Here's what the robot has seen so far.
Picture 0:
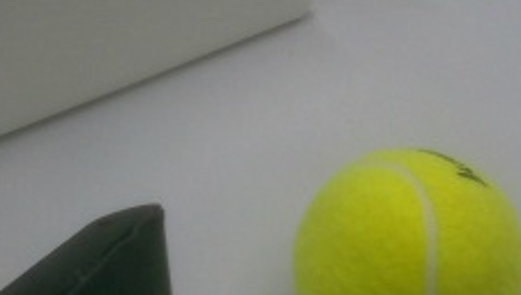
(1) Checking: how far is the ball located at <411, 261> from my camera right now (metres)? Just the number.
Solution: 0.111
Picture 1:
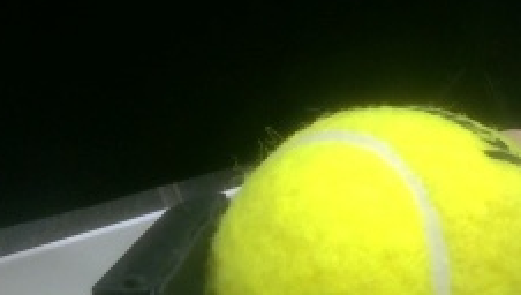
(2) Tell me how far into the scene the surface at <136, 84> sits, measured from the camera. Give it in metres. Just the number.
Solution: 1.125
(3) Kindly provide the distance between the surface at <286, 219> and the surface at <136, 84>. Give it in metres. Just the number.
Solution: 1.092
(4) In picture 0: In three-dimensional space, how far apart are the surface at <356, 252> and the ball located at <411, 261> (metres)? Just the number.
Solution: 0.014
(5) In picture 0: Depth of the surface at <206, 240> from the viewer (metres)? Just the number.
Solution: 0.203
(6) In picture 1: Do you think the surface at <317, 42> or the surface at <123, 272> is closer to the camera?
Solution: surface at <123, 272>
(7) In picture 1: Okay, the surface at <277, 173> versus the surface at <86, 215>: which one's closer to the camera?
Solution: surface at <277, 173>
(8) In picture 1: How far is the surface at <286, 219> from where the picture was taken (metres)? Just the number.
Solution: 0.073
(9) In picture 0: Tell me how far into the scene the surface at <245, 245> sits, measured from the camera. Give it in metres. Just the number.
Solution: 0.198
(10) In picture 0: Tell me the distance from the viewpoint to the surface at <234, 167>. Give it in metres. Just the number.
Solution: 0.233
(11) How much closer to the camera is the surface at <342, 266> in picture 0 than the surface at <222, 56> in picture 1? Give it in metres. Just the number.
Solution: 1.032
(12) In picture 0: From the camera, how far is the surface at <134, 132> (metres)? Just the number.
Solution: 0.261
